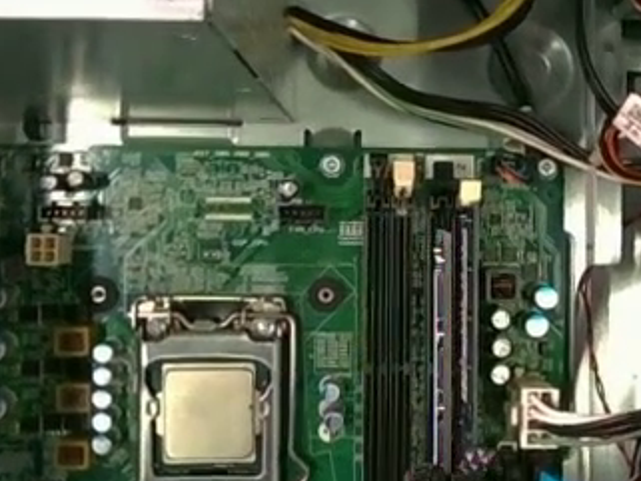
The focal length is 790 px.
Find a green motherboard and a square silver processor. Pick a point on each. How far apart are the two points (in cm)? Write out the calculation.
Green motherboard: at (148, 364), depth ≈ 25.8 cm
Square silver processor: at (206, 424), depth ≈ 25.7 cm
Difference in the image plane ≈ 2.7 cm
Depth difference = 25.8 − 25.7 = 0.1 cm
Straight-line distance = √(difference in the image plane² + depth difference²) = √(2.7² + 0.1²) = 2.7 cm
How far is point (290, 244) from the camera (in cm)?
26.7
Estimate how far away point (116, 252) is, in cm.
26.4
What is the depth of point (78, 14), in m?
0.12
